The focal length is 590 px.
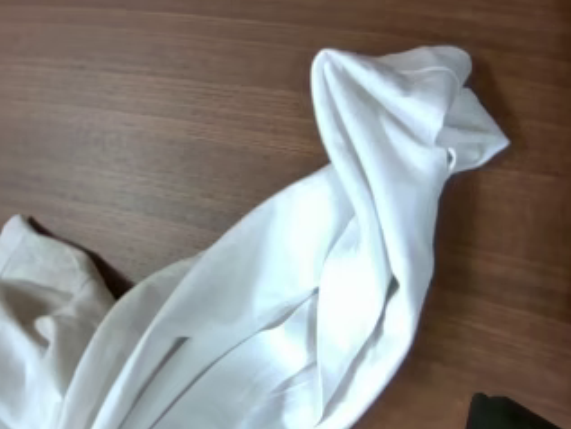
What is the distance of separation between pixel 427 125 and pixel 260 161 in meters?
0.107

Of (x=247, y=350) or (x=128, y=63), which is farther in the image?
(x=128, y=63)

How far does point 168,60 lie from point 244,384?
0.691 ft

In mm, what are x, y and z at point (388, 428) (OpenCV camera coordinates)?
(55, 115, 322)

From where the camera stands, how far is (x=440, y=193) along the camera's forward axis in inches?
12.73

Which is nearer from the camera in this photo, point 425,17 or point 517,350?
point 517,350

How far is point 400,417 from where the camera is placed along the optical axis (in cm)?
32.1

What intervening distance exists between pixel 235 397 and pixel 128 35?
246mm

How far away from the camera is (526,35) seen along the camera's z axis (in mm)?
316

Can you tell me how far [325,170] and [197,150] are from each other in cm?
9.1

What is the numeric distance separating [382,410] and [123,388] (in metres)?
0.140

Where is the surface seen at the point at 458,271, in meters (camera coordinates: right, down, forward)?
(0.090, 0.030, 0.318)

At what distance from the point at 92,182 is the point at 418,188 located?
8.60 inches

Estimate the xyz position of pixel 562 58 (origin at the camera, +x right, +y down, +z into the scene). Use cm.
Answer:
(14.2, -8.0, 31.1)

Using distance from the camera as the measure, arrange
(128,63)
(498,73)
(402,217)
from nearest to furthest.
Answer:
(402,217) → (498,73) → (128,63)

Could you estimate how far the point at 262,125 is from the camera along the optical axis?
356 mm

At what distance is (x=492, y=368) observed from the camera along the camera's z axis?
310mm

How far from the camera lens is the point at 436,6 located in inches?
13.02

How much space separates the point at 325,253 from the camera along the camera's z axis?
31.5 cm

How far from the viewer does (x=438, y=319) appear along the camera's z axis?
1.047 feet

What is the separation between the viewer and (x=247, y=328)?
0.317m

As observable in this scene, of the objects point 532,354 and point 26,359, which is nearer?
point 532,354

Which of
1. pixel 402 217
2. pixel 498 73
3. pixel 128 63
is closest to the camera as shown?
pixel 402 217
